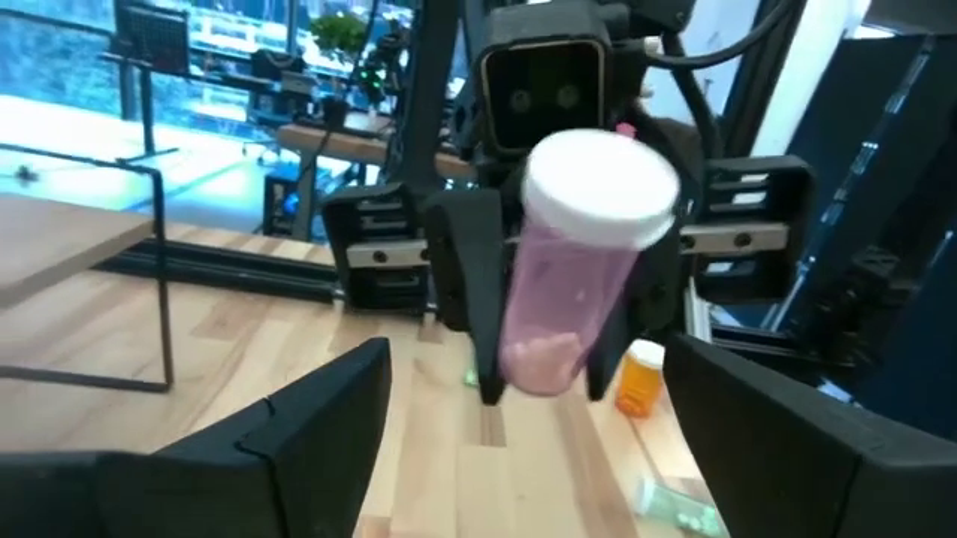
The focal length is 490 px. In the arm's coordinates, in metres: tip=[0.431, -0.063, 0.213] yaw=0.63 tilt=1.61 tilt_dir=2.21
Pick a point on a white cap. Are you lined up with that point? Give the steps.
White cap: at (598, 189)
Where the gripper would land if lowered vertically: (528, 357)
Gap right in the image ~ 0.003 m
Gap up in the image ~ -0.010 m, ignoring height (the point only appears above the landing spot because of the viewpoint)
Image right, in the arm's axes = (cos(yaw), sin(yaw)) = (cos(0.63), sin(0.63)) = (0.808, 0.589)
Image up, in the arm's axes = (-sin(yaw), cos(yaw)) = (-0.589, 0.808)
Move = gap right * image right + gap up * image up = 0.003 * (0.808, 0.589) + (-0.010) * (-0.589, 0.808) = (0.008, -0.006) m
New position = tip + move = (0.431, -0.063) + (0.008, -0.006) = (0.439, -0.069) m
Length of the move = sqrt(0.008**2 + (-0.006)**2) = 0.010 m
Lined up (within 0.02 m)? 0.010 < 0.02, so yes
